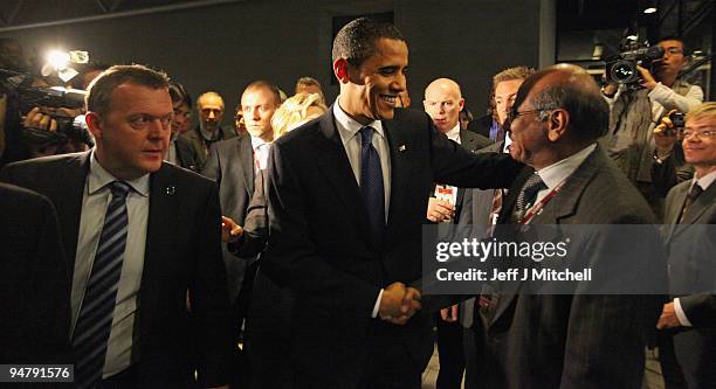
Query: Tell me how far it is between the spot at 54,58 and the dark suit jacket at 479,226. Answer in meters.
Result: approx. 1.31 m
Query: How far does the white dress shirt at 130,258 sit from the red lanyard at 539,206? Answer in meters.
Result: approx. 0.92 m
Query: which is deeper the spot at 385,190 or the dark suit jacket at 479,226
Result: the dark suit jacket at 479,226
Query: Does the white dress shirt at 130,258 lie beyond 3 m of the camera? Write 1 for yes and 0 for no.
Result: 0
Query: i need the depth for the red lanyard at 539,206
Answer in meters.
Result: approx. 1.53 m
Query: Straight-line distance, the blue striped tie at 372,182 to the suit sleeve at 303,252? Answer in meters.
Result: approx. 0.23 m
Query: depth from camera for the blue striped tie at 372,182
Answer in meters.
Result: approx. 1.65 m
